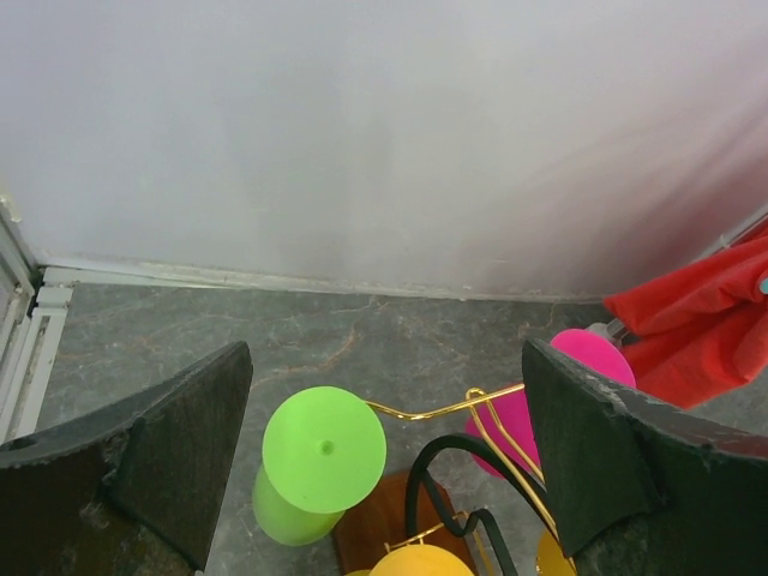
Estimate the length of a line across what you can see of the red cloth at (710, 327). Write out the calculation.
True size ≈ 12.9 cm
Endpoints: (685, 268), (736, 387)
Apparent size = √((736 − 685)² + (387 − 268)²) = 129 px
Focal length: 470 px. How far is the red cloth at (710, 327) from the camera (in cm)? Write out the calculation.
Depth = focal length × true size ÷ apparent size = 470 × 12.9 ÷ 129 = 47.0 cm
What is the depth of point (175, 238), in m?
0.559
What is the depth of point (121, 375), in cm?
52.1
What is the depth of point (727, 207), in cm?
62.1
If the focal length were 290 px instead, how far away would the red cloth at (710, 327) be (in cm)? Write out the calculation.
Depth = focal length × true size ÷ apparent size = 290 × 12.9 ÷ 129 = 29.0 cm
